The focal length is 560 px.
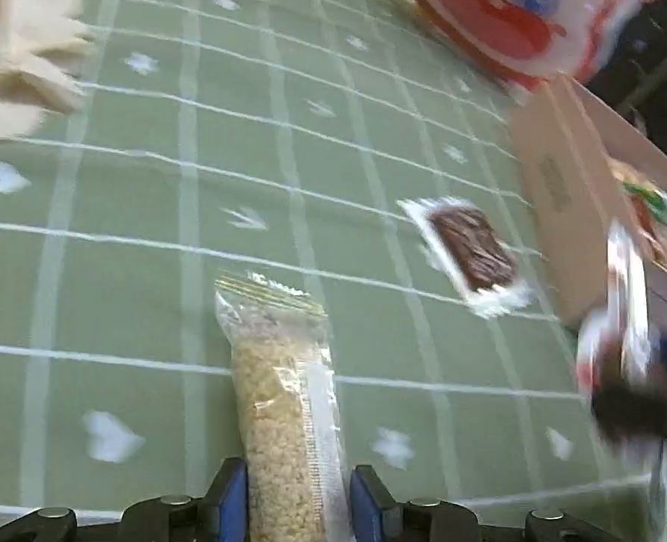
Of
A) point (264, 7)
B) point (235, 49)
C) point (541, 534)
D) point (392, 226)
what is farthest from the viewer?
point (264, 7)

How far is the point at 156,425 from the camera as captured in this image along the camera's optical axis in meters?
0.160

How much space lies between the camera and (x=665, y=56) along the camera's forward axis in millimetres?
1954

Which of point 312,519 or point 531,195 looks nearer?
point 312,519

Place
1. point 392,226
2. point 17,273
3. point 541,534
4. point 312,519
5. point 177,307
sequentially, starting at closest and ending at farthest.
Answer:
point 541,534
point 312,519
point 17,273
point 177,307
point 392,226

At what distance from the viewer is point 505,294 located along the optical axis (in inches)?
11.45

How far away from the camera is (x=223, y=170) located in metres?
0.241

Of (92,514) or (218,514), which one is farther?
(92,514)

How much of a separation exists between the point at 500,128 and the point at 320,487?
357 millimetres

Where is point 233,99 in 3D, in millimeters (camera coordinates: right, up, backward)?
(-50, 90, -277)

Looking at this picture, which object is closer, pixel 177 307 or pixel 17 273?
pixel 17 273

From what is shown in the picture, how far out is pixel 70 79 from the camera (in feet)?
0.756

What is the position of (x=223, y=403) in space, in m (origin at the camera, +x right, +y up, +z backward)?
(-0.036, -0.043, -0.175)

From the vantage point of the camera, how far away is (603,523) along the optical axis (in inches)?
9.04

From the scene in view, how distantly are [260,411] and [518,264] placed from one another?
212 millimetres

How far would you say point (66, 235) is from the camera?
0.602ft

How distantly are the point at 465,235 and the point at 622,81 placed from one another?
229.7 cm

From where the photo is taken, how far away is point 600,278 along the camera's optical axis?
28.8 centimetres

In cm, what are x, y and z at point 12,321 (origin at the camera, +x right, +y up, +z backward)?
(-10.0, -1.4, -15.5)

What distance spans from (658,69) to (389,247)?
2.382m

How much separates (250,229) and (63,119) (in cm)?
9.6

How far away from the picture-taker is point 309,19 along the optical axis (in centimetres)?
38.0

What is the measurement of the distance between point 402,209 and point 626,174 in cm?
23.7
